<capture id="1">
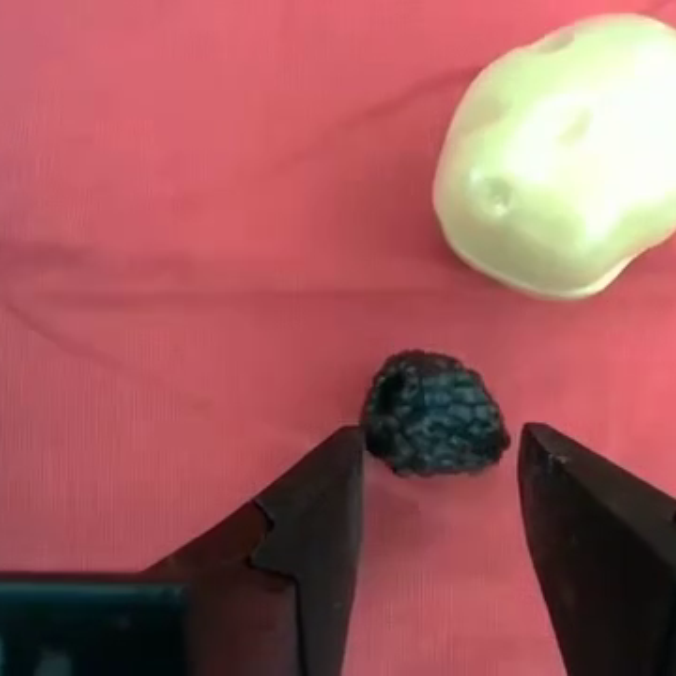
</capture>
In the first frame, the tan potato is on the right.
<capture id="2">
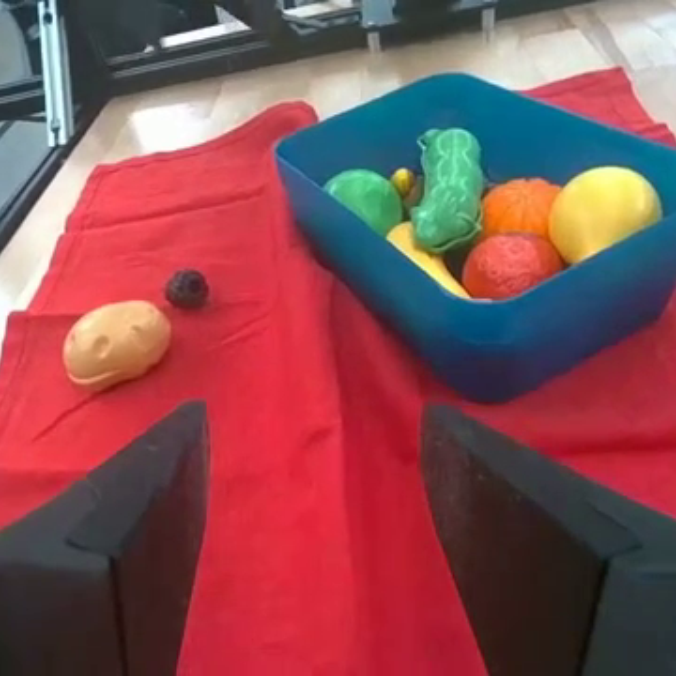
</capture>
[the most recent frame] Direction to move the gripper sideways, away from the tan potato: right.
